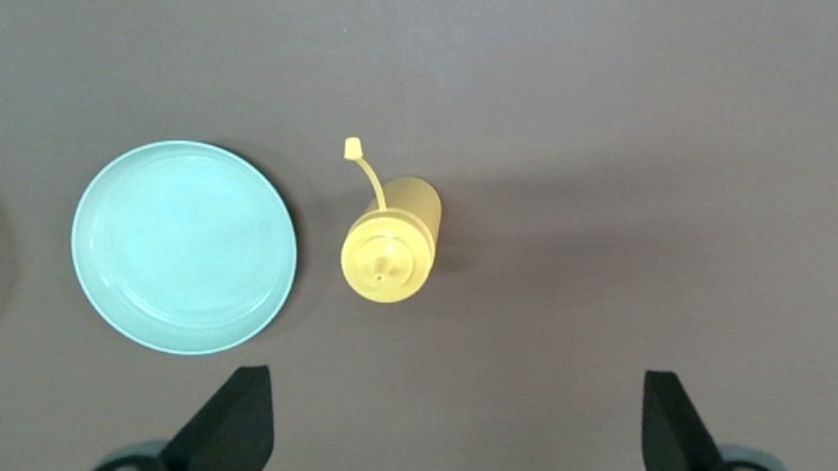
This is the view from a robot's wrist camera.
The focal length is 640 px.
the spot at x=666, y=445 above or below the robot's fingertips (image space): below
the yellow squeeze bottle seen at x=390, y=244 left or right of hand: left
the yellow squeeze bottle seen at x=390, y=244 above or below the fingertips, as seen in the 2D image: above
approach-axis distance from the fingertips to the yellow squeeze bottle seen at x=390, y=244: 25.8 cm
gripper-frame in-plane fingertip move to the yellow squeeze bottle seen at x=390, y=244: left 6.3 cm, down 2.9 cm
